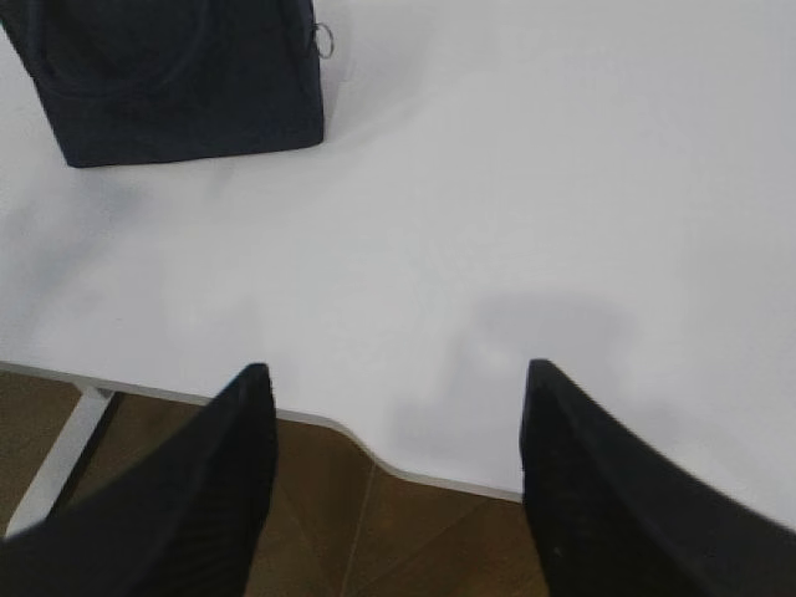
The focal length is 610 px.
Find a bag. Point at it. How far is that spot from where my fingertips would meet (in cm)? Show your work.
Where the fingertips would meet: at (395, 404), depth: about 12.1 cm
Bag: at (144, 81), depth: about 47.7 cm
Forward = object depth - fingertip depth = 47.7 - 12.1 = 35.6 cm
Right of the fingertips: about -19.7 cm
Down from the fingertips: about -17.7 cm
Distance = sqrt(forward^2 + right^2 + down^2) = sqrt(35.6^2 + (-19.7)^2 + (-17.7)^2) = 44.4 cm
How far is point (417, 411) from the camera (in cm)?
39.5
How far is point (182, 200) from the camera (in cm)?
52.3
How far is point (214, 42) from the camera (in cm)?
46.2
